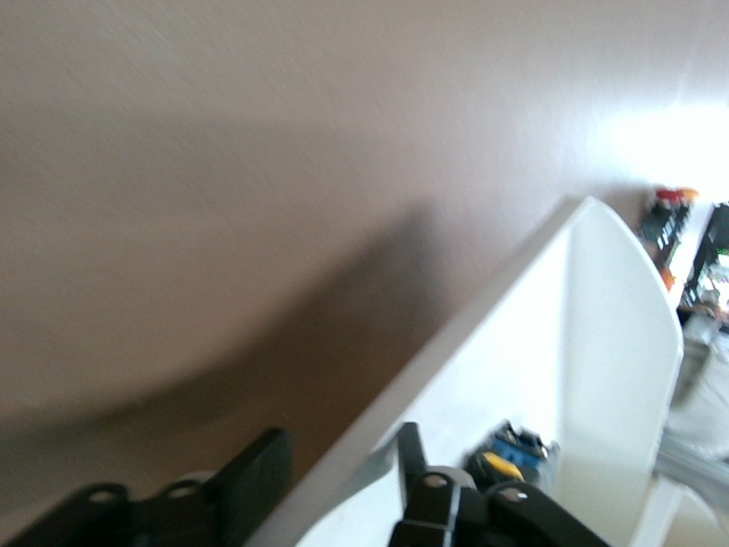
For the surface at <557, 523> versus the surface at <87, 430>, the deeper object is the surface at <87, 430>.
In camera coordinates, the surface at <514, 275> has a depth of 6.9 inches.
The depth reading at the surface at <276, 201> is 6.9 inches.
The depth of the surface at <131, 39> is 4.9 inches.
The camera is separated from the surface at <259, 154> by 6.5 inches.
